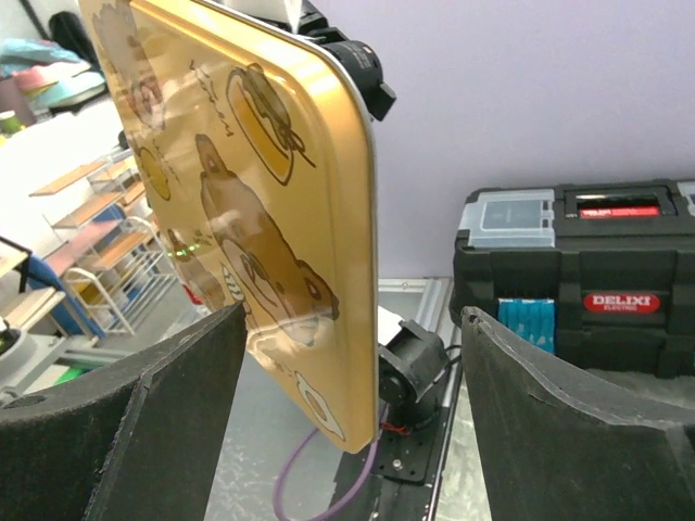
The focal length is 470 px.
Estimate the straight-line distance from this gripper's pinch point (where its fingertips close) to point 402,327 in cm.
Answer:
43.6

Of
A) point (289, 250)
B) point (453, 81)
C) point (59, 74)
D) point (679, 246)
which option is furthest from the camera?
point (59, 74)

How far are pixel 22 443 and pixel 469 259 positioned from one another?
1.842 feet

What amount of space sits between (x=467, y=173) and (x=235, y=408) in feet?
1.698

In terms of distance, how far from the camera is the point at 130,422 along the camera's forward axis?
0.264ft

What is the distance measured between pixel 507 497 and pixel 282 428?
635mm

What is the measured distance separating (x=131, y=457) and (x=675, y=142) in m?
0.732

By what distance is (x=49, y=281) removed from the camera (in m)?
2.229

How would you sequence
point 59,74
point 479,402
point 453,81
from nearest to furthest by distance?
point 479,402 → point 453,81 → point 59,74

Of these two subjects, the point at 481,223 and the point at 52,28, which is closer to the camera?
the point at 481,223

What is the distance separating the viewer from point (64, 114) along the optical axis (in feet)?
8.476

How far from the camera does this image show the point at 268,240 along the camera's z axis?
163mm

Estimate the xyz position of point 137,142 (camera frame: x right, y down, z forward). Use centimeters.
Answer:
(-10.5, -5.9, 23.9)

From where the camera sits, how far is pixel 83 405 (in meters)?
0.073

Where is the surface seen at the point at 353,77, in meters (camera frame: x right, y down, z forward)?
(0.005, -0.135, 0.346)

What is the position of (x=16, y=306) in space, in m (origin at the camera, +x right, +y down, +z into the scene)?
(-1.484, 0.206, 2.163)

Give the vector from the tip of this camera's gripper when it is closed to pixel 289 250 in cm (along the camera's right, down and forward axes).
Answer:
(-2.0, -2.1, 0.4)

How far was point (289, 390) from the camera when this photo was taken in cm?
23.9

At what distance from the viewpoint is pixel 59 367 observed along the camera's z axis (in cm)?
92.1

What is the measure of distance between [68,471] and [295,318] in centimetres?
11.5

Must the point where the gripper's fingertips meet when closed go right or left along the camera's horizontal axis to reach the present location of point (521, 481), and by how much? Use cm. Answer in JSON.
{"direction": "right", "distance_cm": 3.2}

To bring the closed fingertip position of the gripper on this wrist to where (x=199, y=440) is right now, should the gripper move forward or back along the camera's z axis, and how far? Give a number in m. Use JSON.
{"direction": "back", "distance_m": 0.038}

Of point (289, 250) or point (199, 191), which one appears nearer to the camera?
point (289, 250)

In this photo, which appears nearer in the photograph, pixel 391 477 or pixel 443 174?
pixel 391 477

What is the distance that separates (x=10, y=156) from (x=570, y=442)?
278.4 cm

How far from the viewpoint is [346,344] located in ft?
0.518

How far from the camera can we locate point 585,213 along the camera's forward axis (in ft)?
1.919
